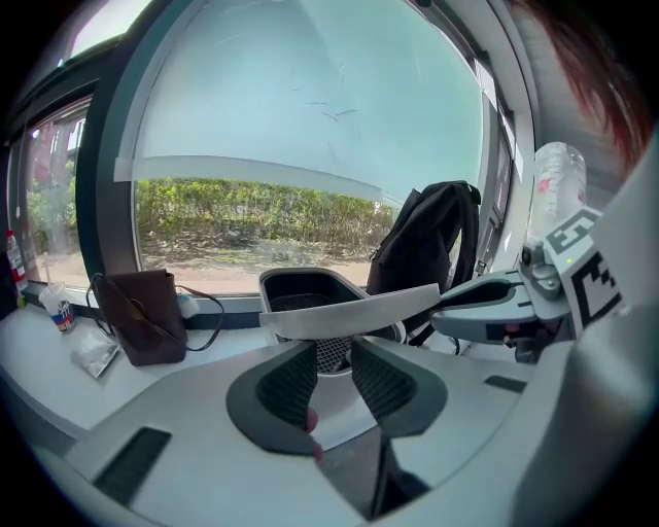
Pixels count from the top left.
Could you estimate how far the surface at (380, 278) is from the camera? Answer in a sentence.
The distance from the camera to the surface at (380, 278) is 39.5 centimetres.
From the surface at (337, 117), how far is the surface at (445, 171)? Answer in a sentence.
The vector from the surface at (337, 117) to the surface at (445, 171) has a length of 58.0 centimetres.
What is the direct line distance between the surface at (262, 227) and the surface at (331, 139)? Answer in a sentence.
A string stretched from the surface at (262, 227) to the surface at (331, 139) would measure 29.4 centimetres.
Distance of the surface at (337, 117) from the lens? Answer in a sentence.
In camera coordinates, the surface at (337, 117) has a depth of 32.1 centimetres.
between the surface at (262, 227) and the surface at (445, 171) which is further from camera
Answer in a sentence.
From the camera's viewpoint, the farther of the surface at (262, 227) and the surface at (445, 171) is the surface at (445, 171).
